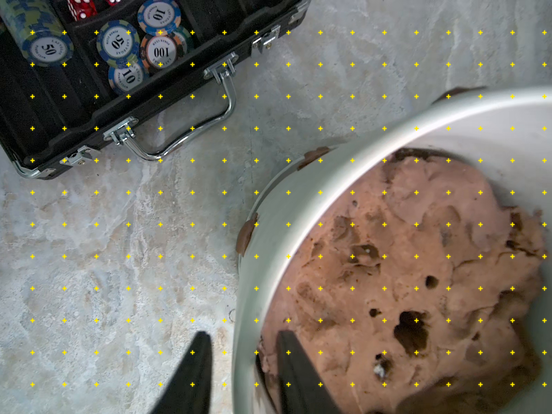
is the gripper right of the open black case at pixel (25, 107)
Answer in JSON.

{"result": true}

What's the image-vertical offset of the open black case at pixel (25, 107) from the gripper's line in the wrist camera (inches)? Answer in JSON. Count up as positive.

{"up_in": 2.8}

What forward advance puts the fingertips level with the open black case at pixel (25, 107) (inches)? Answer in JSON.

{"result_in": 6.7}

